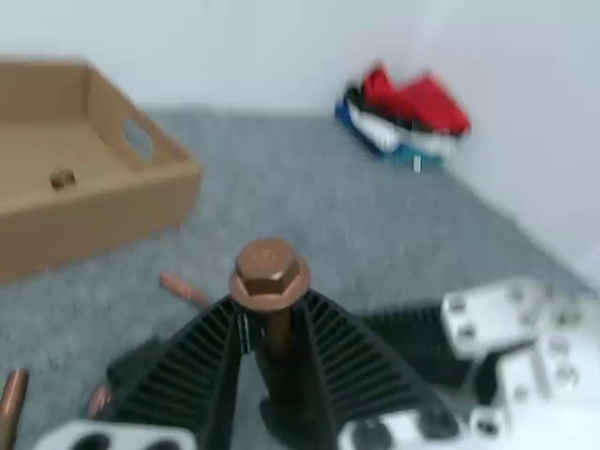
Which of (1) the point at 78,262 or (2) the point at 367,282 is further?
(2) the point at 367,282

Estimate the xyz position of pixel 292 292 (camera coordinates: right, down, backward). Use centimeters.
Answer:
(-0.2, 1.7, -10.8)

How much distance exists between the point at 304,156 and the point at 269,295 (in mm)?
485

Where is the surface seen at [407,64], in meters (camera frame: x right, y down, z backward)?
(0.202, -0.300, -0.793)

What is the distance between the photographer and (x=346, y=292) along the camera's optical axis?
1.295 feet

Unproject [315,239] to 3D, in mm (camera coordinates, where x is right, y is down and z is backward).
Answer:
(17, 15, -440)

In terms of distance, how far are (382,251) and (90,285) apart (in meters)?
0.293

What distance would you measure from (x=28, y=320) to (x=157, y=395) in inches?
9.12

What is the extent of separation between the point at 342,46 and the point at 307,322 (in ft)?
2.098

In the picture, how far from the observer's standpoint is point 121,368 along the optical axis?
0.248 meters

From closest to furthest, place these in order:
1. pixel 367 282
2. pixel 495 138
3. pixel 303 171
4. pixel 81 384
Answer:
pixel 81 384 → pixel 367 282 → pixel 303 171 → pixel 495 138

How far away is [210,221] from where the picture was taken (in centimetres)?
40.0

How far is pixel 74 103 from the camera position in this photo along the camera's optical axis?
0.426m

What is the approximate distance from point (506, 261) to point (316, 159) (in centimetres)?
28.7

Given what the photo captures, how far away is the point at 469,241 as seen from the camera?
0.565m

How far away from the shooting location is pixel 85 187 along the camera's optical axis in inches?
10.89

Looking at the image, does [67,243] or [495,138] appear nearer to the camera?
[67,243]

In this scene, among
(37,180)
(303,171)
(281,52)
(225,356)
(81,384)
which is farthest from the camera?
(281,52)

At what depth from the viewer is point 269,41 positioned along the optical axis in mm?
577

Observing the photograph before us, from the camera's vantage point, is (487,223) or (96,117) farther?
(487,223)

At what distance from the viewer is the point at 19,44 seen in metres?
0.408

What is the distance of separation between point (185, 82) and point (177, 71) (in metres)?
0.018

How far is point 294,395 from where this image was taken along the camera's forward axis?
134mm
